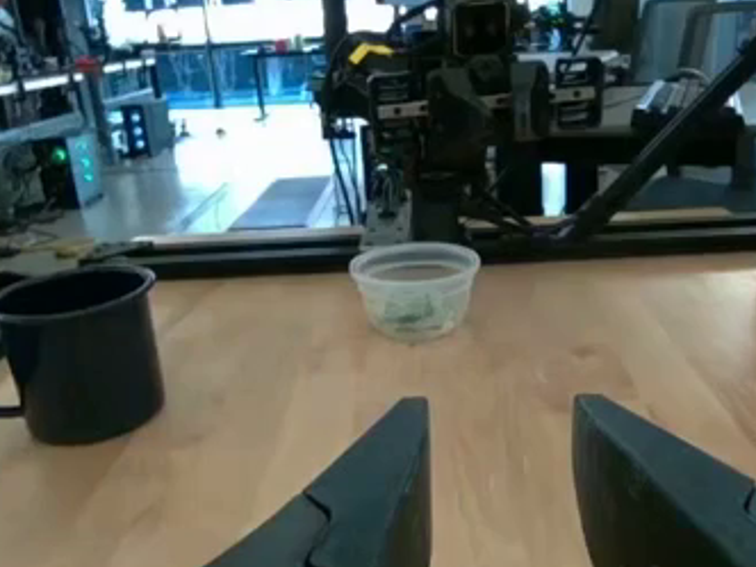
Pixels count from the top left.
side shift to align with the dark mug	Left by 221 mm.
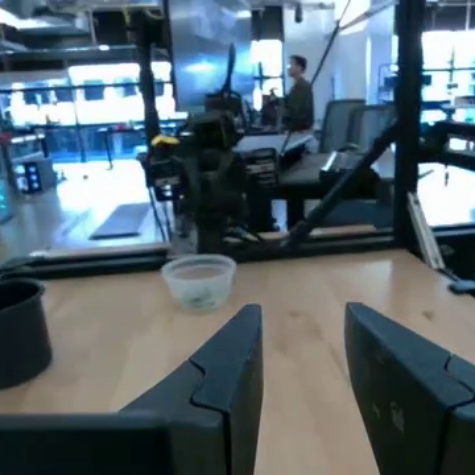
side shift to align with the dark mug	Left by 279 mm.
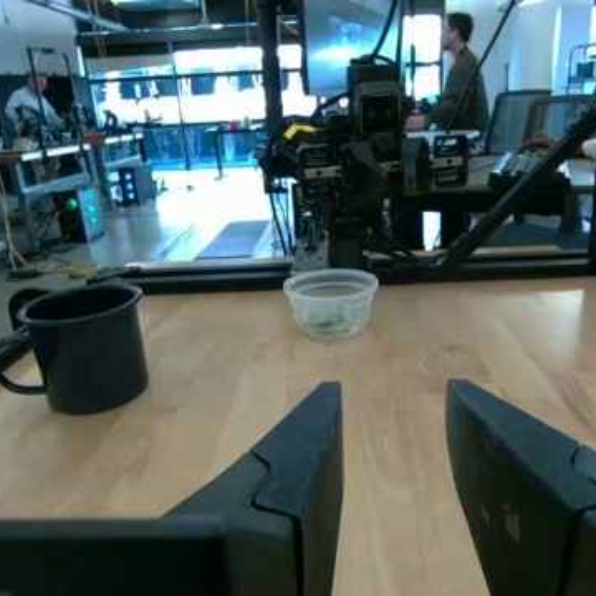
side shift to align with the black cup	Left by 222 mm.
